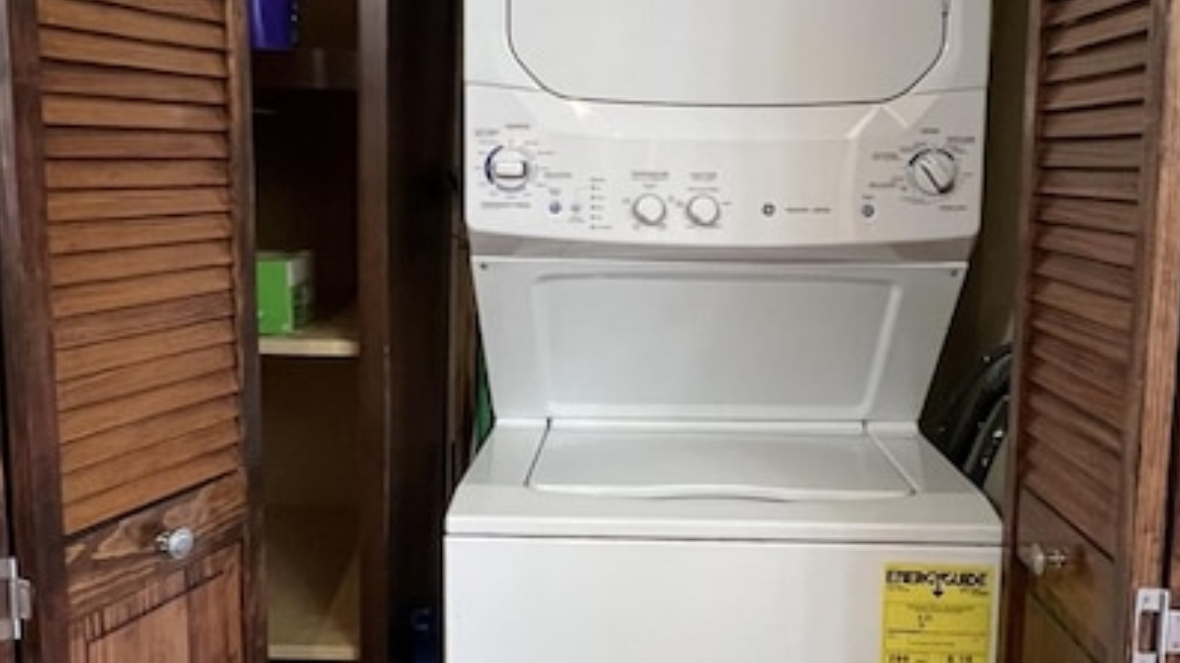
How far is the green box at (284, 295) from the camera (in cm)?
171.5
